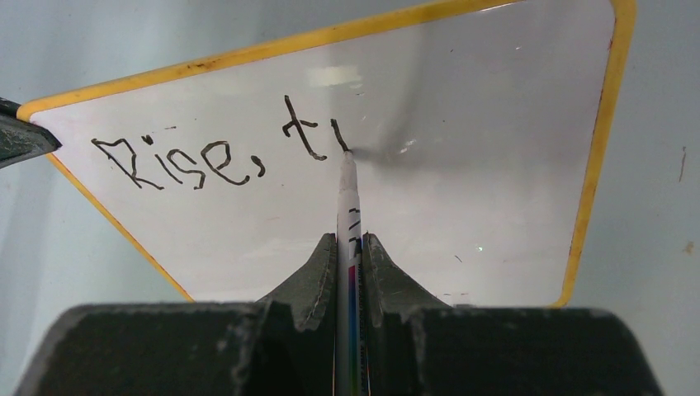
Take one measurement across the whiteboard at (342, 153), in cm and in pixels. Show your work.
Real size ≈ 29.0 cm
Edge pixels: (55, 153), (602, 153)
Size in the image = 602 - 55 = 547 px
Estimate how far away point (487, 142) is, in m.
0.16
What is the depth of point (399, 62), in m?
0.14
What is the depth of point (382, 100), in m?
0.15
